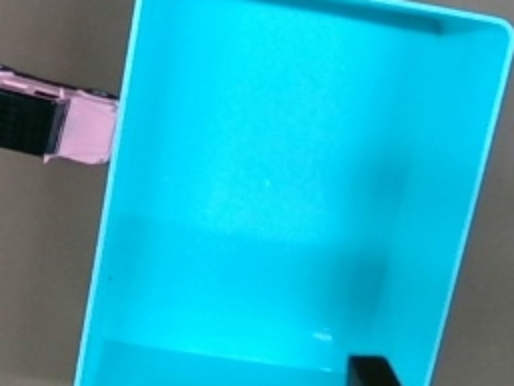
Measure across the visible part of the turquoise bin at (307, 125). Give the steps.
Real size ≈ 26.2 cm
Opposite edges: (107, 189), (462, 248)
Apparent size = √((462 − 107)² + (248 − 189)²) = 360 px
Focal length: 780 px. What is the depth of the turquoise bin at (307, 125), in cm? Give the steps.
Distance = focal length × real size / apparent size = 780 × 26.2 / 360 = 56.8 cm
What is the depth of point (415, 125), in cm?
59.9
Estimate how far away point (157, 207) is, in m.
0.609
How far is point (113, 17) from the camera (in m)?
0.580
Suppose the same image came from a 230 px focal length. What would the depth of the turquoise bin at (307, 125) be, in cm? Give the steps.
Distance = focal length × real size / apparent size = 230 × 26.2 / 360 = 16.7 cm
